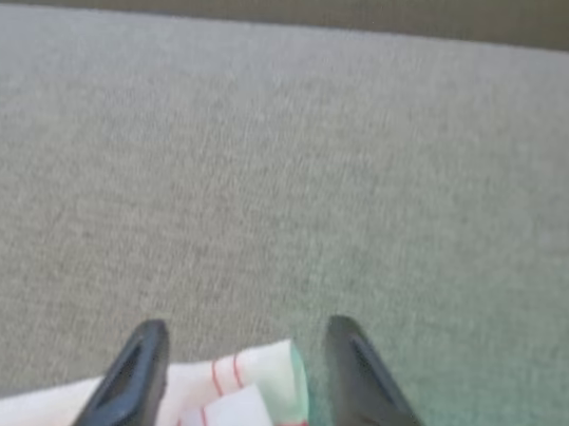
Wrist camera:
> Hey, which is nearer the camera, pixel (6,223) or pixel (541,282)? Format: JSON
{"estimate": "pixel (541,282)"}
> What's the depth of pixel (294,138) in this frame in m? Format: JSON
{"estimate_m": 0.162}
> Distance of pixel (421,172) from camera < 0.4 metres? Format: JSON
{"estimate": true}
> Next, the distance between pixel (294,138) and pixel (510,153). [m] Format: JSON
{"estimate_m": 0.061}
> How far is pixel (421,172) away from pixel (10,156) in m? Format: JSON
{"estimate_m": 0.131}
